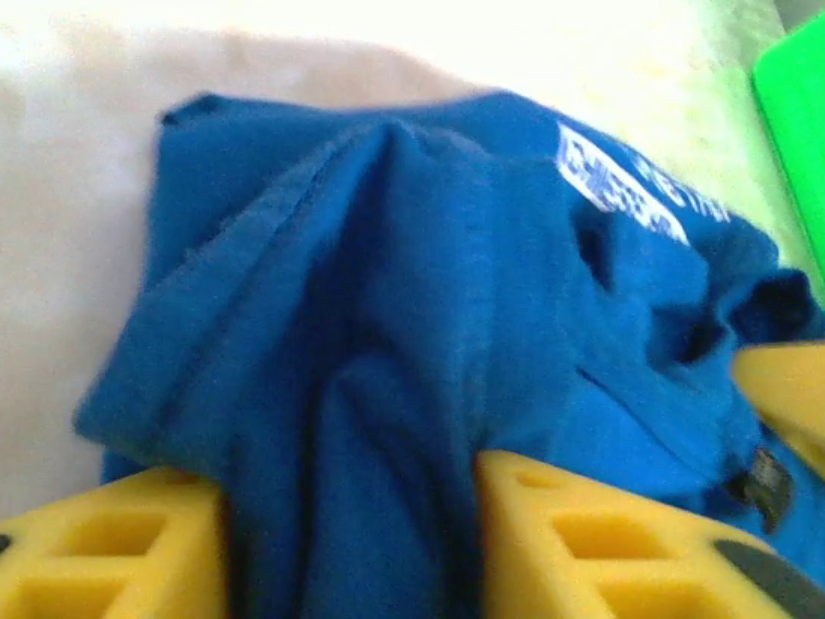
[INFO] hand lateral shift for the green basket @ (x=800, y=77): right 27.2cm
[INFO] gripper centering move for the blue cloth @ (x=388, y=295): right 0.4cm, up 3.2cm
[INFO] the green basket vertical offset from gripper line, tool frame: up 1.7cm
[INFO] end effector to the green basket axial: 30.7cm
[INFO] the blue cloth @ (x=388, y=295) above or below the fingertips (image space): above
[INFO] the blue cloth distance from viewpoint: 8.2cm
